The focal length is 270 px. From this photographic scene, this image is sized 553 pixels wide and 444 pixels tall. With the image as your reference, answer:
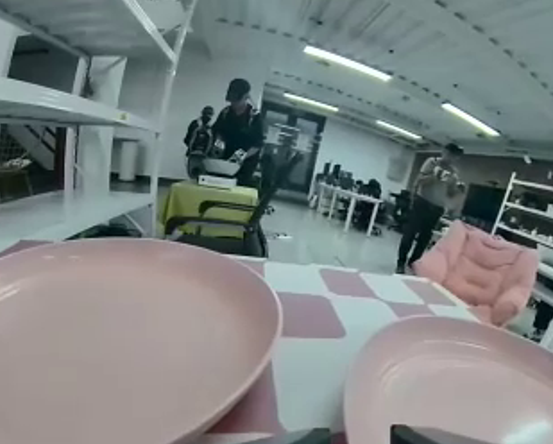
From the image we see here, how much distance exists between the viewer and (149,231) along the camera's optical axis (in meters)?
1.836

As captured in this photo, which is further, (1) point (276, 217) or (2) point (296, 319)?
(1) point (276, 217)

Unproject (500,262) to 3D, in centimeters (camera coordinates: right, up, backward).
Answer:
(136.1, -17.5, -128.9)

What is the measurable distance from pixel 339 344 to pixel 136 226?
1893 mm

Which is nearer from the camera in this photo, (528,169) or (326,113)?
(528,169)

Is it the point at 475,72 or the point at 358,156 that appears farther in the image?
the point at 358,156

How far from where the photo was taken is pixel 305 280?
323 mm

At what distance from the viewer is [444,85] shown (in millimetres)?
3720

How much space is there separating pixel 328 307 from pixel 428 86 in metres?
5.092

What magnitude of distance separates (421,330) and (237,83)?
2523 mm

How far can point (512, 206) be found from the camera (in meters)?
3.523

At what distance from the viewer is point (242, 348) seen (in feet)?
0.545

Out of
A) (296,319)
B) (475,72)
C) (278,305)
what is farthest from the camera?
(475,72)

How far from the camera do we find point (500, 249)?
1.331m

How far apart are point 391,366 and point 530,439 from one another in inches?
4.63

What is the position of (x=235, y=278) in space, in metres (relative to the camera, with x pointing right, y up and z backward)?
(-0.036, -0.047, -0.234)

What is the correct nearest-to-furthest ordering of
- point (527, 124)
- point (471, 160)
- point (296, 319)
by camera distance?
point (296, 319)
point (527, 124)
point (471, 160)

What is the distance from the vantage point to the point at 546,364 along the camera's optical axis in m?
0.136

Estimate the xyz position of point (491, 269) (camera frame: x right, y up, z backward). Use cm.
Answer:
(130.7, -22.7, -130.6)

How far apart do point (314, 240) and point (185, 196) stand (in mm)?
2156

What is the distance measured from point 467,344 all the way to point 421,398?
8.5 centimetres

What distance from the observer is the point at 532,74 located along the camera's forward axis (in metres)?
2.266

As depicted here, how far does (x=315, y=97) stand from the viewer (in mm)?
5745
